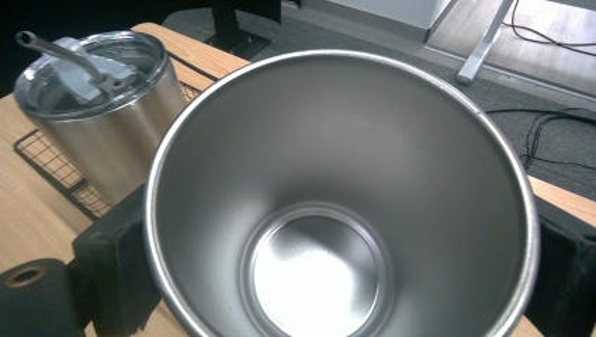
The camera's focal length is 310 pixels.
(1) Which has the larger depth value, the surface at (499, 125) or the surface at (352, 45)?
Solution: the surface at (352, 45)
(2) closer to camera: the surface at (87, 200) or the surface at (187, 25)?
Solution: the surface at (87, 200)
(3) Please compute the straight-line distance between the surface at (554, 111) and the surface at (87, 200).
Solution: 1.68 m
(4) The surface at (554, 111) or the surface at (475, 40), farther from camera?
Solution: the surface at (475, 40)
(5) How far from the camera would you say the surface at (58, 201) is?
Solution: 0.32 m
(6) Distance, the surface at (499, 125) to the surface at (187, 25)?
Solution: 1.65 m
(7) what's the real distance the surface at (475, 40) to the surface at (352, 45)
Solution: 0.66 m
